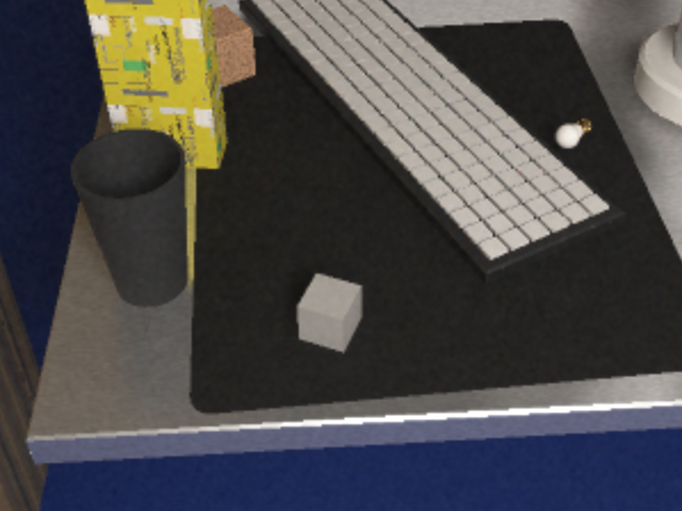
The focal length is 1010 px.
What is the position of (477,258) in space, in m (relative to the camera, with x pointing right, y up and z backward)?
(0.100, -0.002, -0.734)

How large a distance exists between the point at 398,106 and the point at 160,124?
20.5 cm

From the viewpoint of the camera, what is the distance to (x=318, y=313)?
676 mm

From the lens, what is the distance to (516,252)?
0.739 m

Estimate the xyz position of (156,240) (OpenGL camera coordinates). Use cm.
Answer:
(-12.3, 1.1, -67.6)

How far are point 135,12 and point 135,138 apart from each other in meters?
0.104

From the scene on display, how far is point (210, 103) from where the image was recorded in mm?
783

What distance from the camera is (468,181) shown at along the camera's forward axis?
790 mm

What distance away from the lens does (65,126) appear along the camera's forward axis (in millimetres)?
2236

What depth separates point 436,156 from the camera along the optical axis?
81.2cm

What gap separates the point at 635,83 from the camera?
2.947 ft

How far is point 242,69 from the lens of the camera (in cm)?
91.2

